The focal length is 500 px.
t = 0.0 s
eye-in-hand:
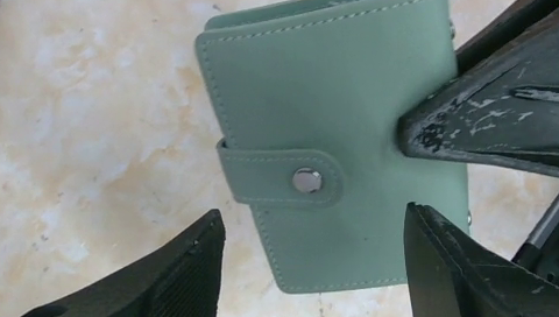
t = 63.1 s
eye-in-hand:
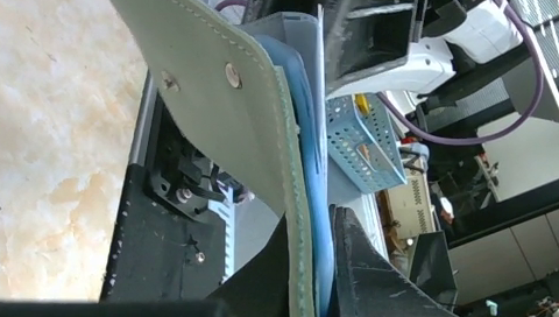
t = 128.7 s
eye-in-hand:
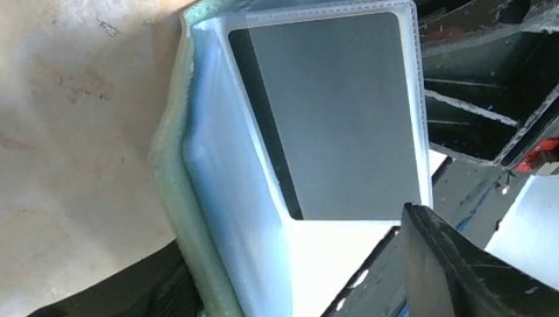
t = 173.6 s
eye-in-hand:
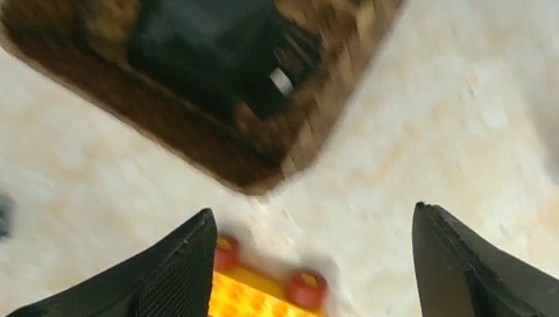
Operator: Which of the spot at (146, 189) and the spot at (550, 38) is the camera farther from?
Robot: the spot at (146, 189)
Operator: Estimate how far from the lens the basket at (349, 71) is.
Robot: 25.7 centimeters
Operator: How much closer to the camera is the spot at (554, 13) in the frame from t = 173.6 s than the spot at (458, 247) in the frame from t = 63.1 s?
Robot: 385.7 centimeters
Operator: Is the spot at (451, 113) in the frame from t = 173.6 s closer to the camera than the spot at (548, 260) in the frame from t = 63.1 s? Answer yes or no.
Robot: yes
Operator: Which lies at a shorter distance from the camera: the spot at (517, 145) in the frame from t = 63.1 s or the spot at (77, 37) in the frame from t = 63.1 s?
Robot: the spot at (77, 37) in the frame from t = 63.1 s
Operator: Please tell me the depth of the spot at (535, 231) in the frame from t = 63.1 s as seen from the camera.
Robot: 395.4 centimeters
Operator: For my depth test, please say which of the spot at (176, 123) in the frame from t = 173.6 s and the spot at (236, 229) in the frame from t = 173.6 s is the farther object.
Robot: the spot at (236, 229) in the frame from t = 173.6 s
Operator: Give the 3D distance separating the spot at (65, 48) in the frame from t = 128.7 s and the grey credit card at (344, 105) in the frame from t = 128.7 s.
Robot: 8.1 centimeters
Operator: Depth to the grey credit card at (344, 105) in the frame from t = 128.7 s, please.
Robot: 16.0 centimeters
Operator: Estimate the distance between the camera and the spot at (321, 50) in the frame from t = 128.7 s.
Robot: 15.0 centimeters
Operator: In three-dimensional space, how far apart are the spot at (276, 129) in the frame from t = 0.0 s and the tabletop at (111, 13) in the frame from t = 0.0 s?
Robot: 24.1 centimeters
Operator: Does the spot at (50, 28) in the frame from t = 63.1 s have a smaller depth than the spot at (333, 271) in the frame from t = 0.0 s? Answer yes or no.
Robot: no
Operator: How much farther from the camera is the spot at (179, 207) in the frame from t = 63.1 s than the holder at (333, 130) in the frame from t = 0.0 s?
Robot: 26.6 centimeters
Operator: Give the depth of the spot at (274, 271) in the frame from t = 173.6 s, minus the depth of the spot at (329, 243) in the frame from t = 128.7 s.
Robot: 10.5 centimeters
